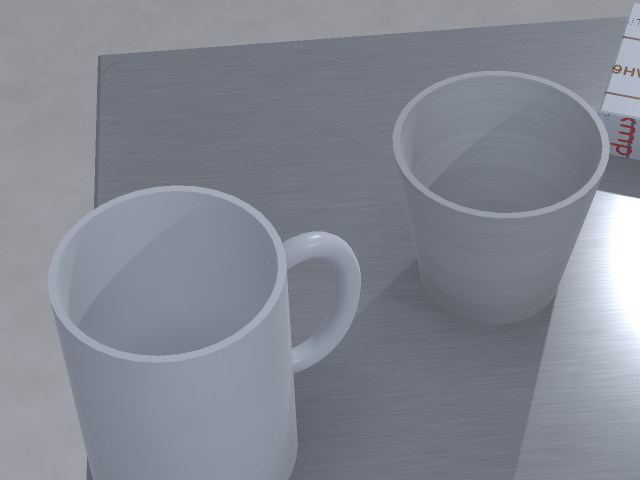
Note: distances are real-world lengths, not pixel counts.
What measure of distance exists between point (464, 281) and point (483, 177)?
0.219 feet

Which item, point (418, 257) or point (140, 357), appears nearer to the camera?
point (140, 357)

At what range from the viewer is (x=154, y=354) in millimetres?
640

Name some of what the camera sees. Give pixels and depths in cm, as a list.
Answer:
- mug (180,302): 62.1 cm

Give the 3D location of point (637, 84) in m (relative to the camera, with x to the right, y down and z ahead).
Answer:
(0.153, -0.075, 0.732)

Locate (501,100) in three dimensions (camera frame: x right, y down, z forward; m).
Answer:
(0.079, -0.061, 0.665)

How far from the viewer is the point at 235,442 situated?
1.844 ft

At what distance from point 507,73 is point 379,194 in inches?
3.86

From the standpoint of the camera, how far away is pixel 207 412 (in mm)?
542

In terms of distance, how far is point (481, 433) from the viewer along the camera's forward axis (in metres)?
0.627

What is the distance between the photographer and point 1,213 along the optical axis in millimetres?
1876

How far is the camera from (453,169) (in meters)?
0.682

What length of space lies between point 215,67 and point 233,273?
0.712ft

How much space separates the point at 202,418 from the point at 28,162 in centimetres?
144.1

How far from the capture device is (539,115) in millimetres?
663

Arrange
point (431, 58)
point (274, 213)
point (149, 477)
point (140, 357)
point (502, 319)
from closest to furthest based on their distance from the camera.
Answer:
point (140, 357), point (149, 477), point (502, 319), point (274, 213), point (431, 58)

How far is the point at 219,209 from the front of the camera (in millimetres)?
577

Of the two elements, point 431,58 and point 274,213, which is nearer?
point 274,213
